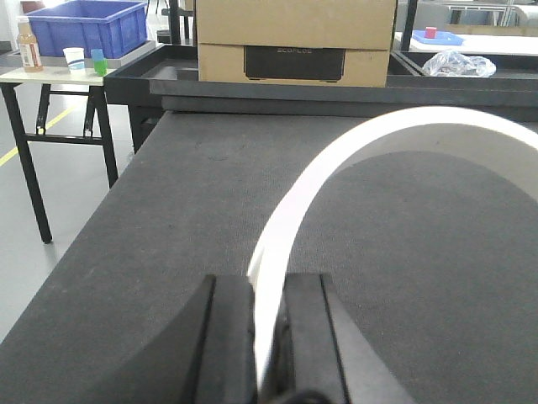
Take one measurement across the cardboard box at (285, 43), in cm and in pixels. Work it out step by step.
Physical size ~ 44.7 cm
Opposite edges: (198, 43), (390, 43)
Size in the image = 390 - 198 = 192 px
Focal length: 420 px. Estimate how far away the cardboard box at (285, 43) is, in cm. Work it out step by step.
Depth = focal length * physical size / size in the image = 420 * 44.7 / 192 = 97.8 cm
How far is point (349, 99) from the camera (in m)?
1.024
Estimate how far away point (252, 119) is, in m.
1.022
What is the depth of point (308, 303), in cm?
9.0
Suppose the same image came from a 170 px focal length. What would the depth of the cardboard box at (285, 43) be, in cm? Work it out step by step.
Depth = focal length * physical size / size in the image = 170 * 44.7 / 192 = 39.6 cm
